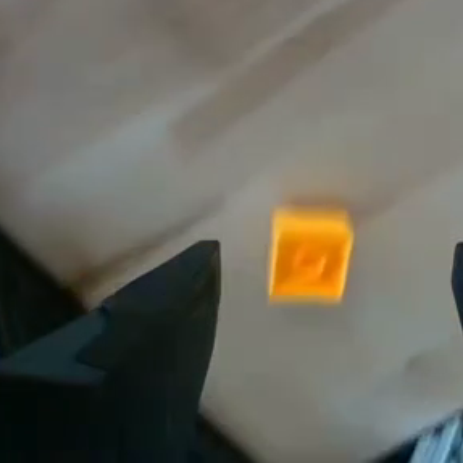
How wide is the block at (x=308, y=257) from the gripper's point of view?
A) 1.7cm
B) 3.5cm
C) 7.1cm
Answer:
B
What is the depth value of the block at (x=308, y=257)?
A) 48.4cm
B) 106.1cm
C) 232.3cm
D) 22.1cm
Answer:
D
